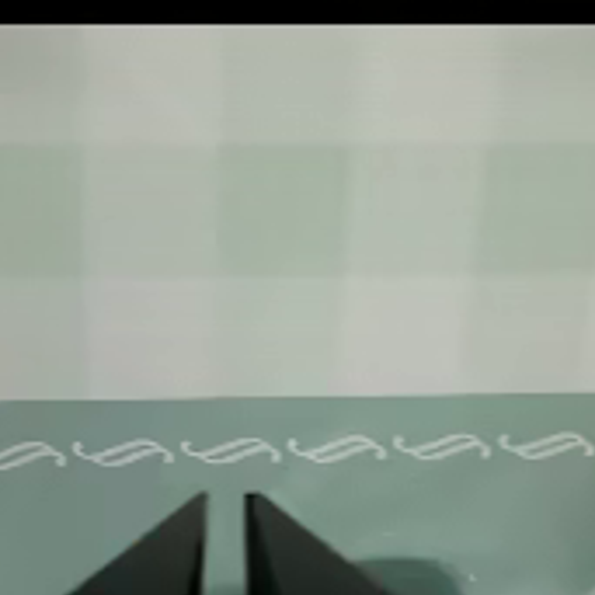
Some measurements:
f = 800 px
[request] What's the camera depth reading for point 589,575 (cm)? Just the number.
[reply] 31.3
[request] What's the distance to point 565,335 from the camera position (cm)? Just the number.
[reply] 28.7
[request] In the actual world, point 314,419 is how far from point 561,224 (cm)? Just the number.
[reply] 10.5
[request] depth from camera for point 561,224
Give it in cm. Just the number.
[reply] 27.7
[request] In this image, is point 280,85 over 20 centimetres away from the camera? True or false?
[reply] true
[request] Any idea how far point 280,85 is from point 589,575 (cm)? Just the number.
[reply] 21.8
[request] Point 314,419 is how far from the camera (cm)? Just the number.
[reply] 28.1
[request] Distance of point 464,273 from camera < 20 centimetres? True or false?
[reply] false
